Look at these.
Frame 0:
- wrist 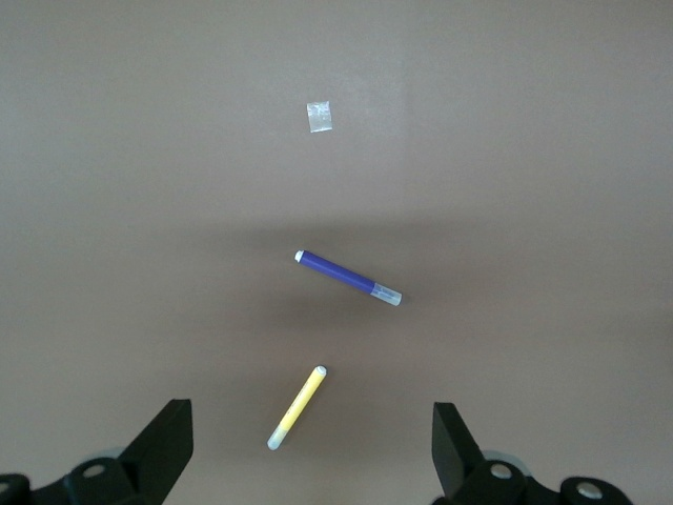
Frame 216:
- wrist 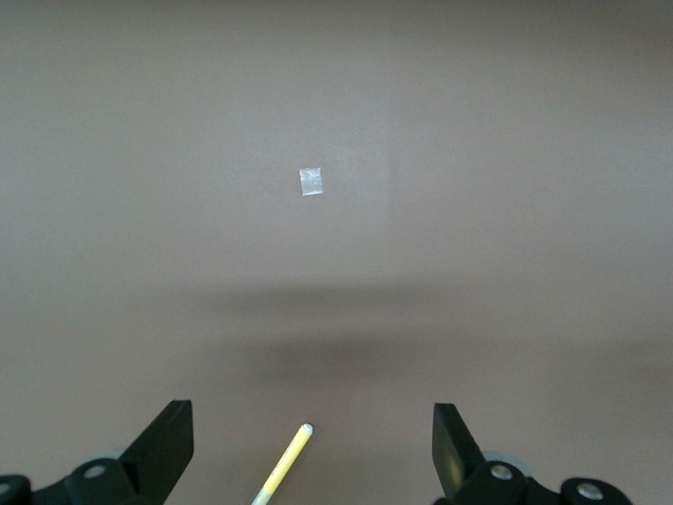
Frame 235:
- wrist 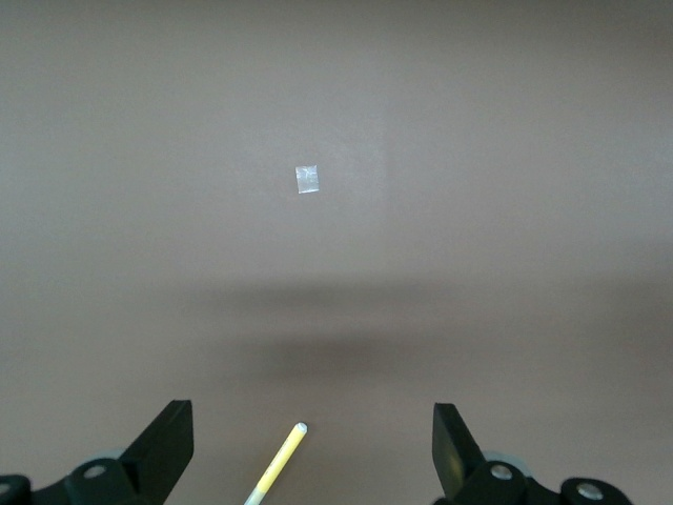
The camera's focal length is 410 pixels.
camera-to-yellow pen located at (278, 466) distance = 19.5 inches
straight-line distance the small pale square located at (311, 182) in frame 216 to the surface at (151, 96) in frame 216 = 8.1 inches
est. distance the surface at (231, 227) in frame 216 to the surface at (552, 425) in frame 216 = 18.4 inches
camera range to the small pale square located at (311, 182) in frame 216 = 18.6 inches
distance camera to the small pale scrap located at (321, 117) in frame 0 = 17.2 inches
